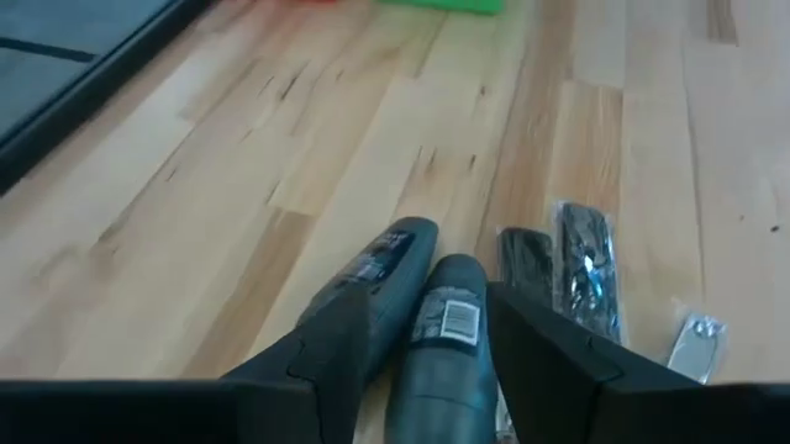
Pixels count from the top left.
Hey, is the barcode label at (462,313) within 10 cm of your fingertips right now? Yes
